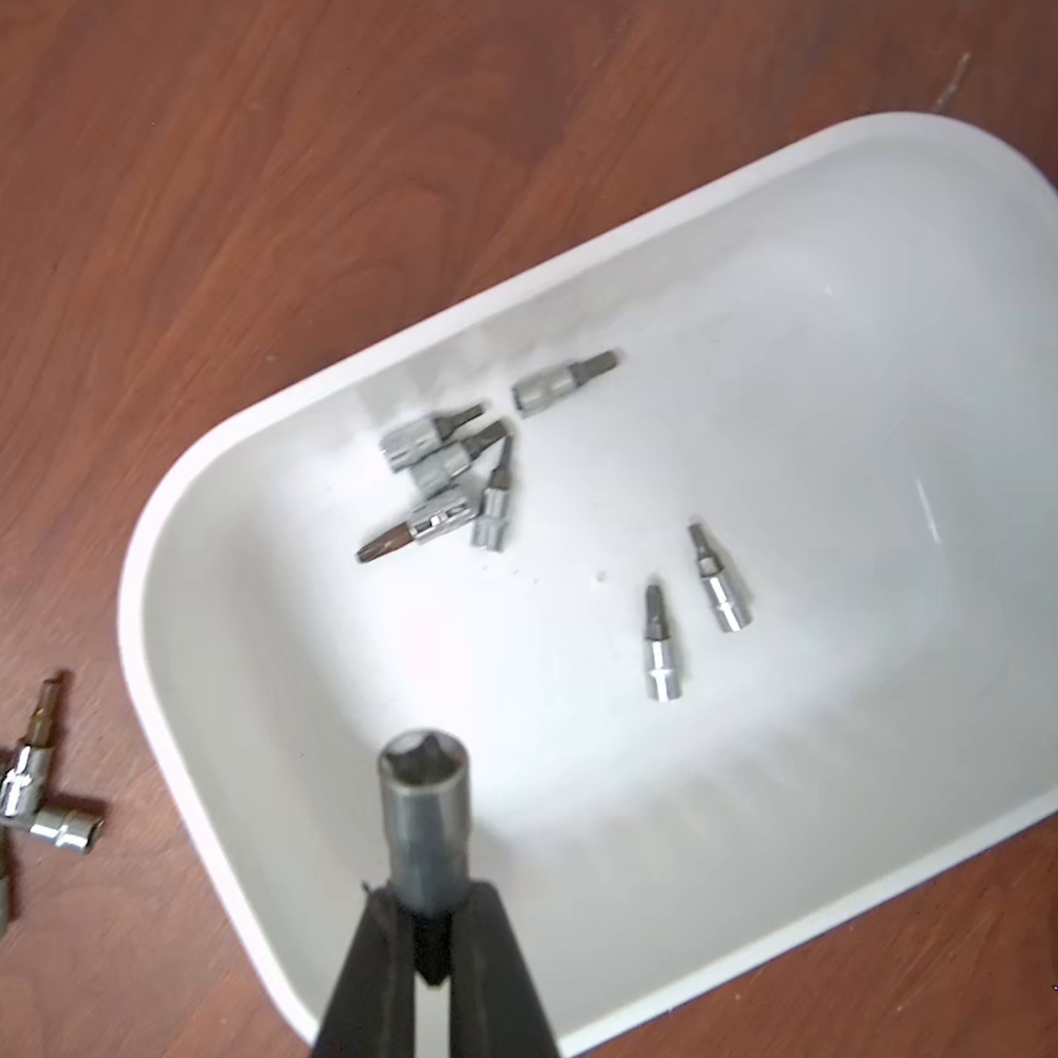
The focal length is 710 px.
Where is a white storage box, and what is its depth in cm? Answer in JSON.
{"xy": [881, 565], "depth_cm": 23.6}
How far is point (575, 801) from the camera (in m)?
0.232
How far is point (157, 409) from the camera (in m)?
0.223
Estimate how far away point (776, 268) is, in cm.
22.9
